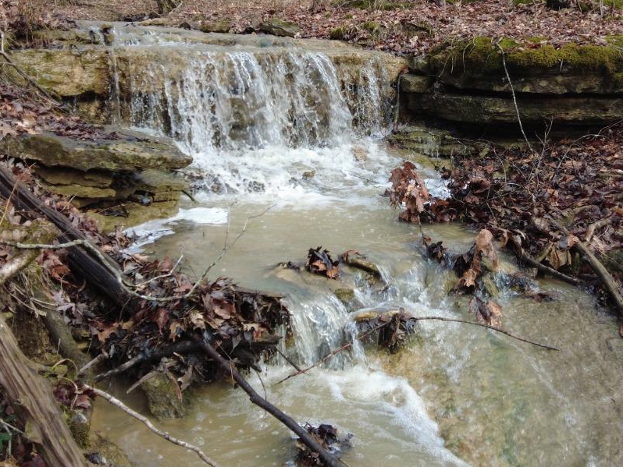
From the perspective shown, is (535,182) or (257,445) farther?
(535,182)

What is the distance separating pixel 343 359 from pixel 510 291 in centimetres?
170

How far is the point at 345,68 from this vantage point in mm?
9066

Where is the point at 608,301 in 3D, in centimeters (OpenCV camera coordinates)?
(254, 57, 495)

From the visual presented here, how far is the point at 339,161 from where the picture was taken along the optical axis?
8555mm

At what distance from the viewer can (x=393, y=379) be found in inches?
180

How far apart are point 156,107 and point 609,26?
6990 millimetres

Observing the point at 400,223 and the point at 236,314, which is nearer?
the point at 236,314

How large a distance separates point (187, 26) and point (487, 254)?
865 centimetres

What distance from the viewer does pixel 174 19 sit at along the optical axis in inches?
482

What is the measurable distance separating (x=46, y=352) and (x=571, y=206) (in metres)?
5.11

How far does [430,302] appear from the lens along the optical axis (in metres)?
5.23

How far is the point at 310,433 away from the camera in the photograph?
12.8ft

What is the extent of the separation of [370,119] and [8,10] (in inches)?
208

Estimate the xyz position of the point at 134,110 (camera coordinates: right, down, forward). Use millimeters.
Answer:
(-2408, -1710, 7992)

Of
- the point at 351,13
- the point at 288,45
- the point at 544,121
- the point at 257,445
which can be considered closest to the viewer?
the point at 257,445

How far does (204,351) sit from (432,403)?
1.65m

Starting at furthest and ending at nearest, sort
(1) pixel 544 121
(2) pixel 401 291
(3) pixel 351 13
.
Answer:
(3) pixel 351 13 > (1) pixel 544 121 > (2) pixel 401 291

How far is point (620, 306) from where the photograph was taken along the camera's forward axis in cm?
477

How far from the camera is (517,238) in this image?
5.72 meters

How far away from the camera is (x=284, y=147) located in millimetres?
8685

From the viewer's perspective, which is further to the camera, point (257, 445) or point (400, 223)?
point (400, 223)

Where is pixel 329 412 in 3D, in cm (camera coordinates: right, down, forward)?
(14, 121, 419)
